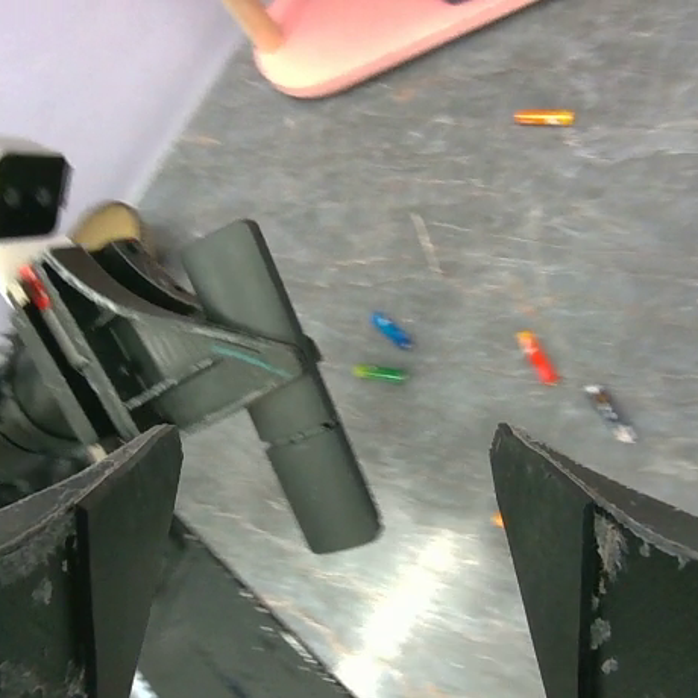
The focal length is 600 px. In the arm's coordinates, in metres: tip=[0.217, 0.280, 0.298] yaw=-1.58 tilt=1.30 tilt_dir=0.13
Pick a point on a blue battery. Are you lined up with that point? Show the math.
Blue battery: pixel (396, 334)
Where the gripper would land if lowered vertically: (536, 538)
Error right in the picture ≈ -0.084 m
Error up in the picture ≈ 0.160 m
Picture right, in the arm's axes = (cos(yaw), sin(yaw)) = (cos(-1.58), sin(-1.58)) = (-0.009, -1.000)
Picture up, in the arm's axes = (-sin(yaw), cos(yaw)) = (1.000, -0.009)
Move = error right · picture right + error up · picture up = -0.084 · (-0.009, -1.000) + 0.160 · (1.000, -0.009) = (0.161, 0.083) m
Goal = tip + move = (0.217, 0.280) + (0.161, 0.083) = (0.378, 0.363) m
Length of the move = √(0.161² + 0.083²) = 0.181 m
Lined up (within 0.02 m)? 0.181 ≥ 0.02, so no
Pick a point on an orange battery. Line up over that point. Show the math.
Orange battery: pixel (528, 342)
Where the gripper would land if lowered vertically: (536, 538)
Error right in the picture ≈ 0.014 m
Error up in the picture ≈ 0.133 m
Picture right, in the arm's axes = (cos(yaw), sin(yaw)) = (cos(-1.58), sin(-1.58)) = (-0.009, -1.000)
Picture up, in the arm's axes = (-sin(yaw), cos(yaw)) = (1.000, -0.009)
Move = error right · picture right + error up · picture up = 0.014 · (-0.009, -1.000) + 0.133 · (1.000, -0.009) = (0.133, -0.015) m
Goal = tip + move = (0.217, 0.280) + (0.133, -0.015) = (0.350, 0.265) m
Length of the move = √(0.133² + (-0.015)²) = 0.134 m
Lined up to begin with (within 0.02 m)? 0.134 ≥ 0.02, so no
